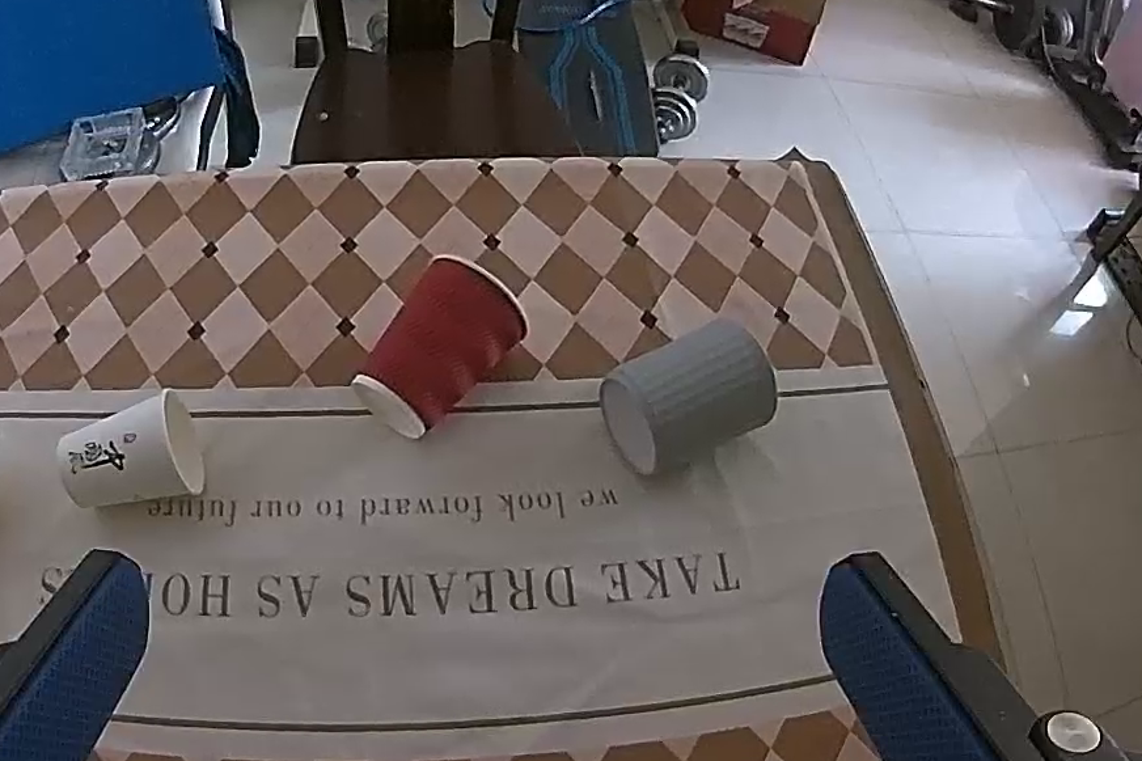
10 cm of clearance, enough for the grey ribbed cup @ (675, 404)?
yep
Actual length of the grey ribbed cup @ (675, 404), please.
12.1 cm
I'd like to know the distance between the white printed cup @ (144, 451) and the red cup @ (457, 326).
22.5 cm
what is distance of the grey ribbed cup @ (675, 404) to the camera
51.5 cm
